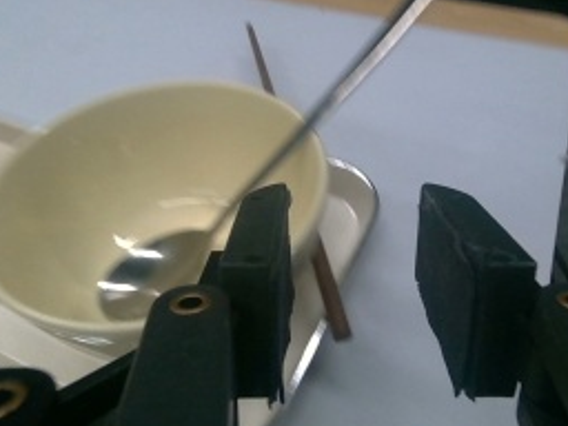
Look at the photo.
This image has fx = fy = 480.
the cream bowl seen at (132, 183) camera depth - 22.5 cm
distance from camera to point (389, 360) - 19.3 cm
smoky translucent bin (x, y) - not in the image
closer to viewer point (424, 163) vs the metal spoon seen at (176, 254) - the metal spoon seen at (176, 254)
